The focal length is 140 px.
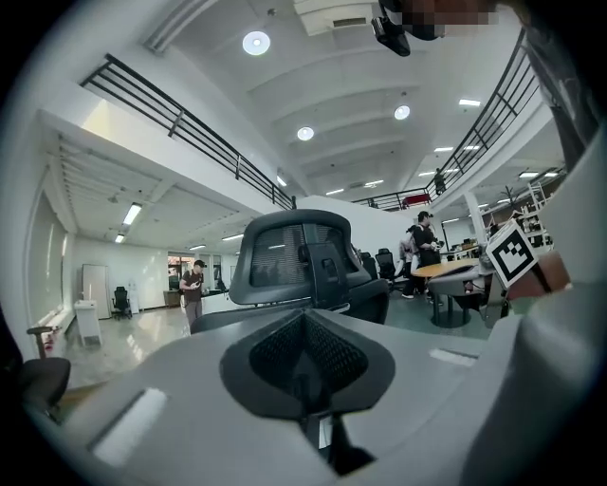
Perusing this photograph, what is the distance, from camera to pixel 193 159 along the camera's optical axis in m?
1.516

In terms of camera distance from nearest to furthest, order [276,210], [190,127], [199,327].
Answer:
[199,327]
[190,127]
[276,210]

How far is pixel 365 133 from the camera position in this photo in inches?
194.73

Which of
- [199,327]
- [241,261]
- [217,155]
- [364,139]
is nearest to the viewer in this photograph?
[199,327]

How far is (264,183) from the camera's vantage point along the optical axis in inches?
144.87

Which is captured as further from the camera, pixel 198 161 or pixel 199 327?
pixel 198 161

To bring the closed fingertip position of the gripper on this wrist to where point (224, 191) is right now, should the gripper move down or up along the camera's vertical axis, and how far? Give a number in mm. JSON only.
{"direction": "up", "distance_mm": 831}

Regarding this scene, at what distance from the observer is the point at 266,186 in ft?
12.682

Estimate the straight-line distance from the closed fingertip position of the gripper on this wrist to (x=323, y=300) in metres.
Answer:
0.127

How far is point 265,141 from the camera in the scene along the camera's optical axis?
3789 millimetres

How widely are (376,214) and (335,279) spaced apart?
4.959m

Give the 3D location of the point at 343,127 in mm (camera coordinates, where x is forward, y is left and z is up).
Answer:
(4684, -1601, 4412)

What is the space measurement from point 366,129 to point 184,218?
7.127 meters

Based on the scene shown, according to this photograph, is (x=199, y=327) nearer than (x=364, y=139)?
Yes

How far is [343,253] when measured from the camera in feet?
1.240

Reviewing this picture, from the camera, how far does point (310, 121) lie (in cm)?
435.3

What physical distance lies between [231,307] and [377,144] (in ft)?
30.424

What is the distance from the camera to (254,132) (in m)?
3.358

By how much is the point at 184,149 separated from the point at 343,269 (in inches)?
92.28

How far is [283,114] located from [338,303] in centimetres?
571.9

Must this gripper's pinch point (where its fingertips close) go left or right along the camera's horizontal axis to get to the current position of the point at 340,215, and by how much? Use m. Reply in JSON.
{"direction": "right", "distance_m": 0.086}

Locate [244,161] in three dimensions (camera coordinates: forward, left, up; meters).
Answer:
(3.002, 1.396, 1.837)

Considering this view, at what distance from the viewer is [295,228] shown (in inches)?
12.27

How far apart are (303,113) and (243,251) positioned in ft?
18.674

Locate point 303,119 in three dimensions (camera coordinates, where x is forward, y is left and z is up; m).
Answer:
(4.205, -0.027, 4.287)

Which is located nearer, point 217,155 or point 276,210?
point 217,155

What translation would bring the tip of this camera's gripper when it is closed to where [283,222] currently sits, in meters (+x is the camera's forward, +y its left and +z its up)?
(0.191, 0.051, 0.089)
